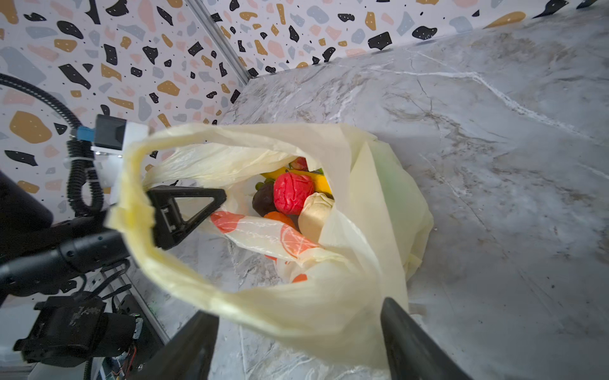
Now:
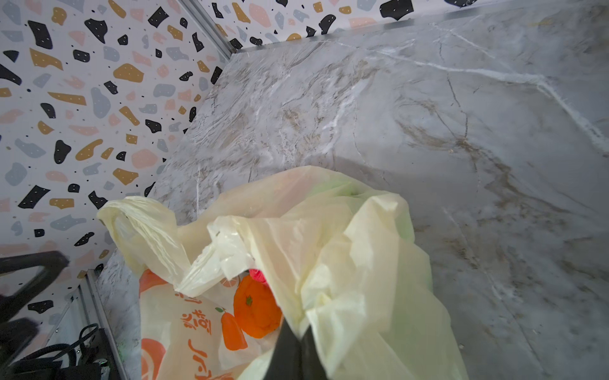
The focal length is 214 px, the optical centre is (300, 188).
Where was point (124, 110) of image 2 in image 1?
[161, 116]
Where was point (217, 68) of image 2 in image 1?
[236, 91]
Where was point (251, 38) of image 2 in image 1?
[267, 67]
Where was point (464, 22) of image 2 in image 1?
[426, 46]
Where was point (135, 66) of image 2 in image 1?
[174, 83]
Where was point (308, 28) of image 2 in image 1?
[314, 57]
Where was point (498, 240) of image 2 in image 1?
[455, 164]
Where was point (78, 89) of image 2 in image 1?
[129, 97]
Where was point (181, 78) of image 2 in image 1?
[207, 96]
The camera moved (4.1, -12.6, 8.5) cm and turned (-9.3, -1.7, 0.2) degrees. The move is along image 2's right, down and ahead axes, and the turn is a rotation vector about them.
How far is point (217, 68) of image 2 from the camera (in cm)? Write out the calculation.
Match in image 1: (236, 91)
Lens distortion: small, but non-square pixels can throw off triangulation
Depth ≈ 69.8 cm
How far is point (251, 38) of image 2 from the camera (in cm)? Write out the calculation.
Match in image 1: (267, 67)
Lens distortion: small, but non-square pixels can throw off triangulation
Depth ≈ 61.6 cm
